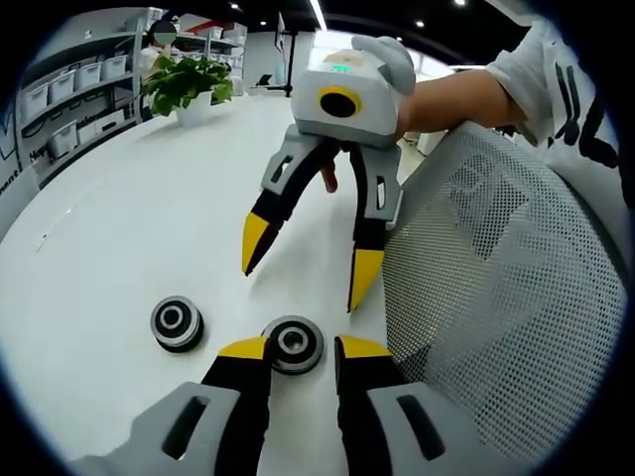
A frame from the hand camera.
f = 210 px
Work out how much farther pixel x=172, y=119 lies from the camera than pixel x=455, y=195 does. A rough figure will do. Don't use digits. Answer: Fifty-three centimetres.
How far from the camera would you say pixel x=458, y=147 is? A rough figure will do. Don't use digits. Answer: Nineteen centimetres.
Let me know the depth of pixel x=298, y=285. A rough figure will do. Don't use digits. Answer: Eighteen centimetres.
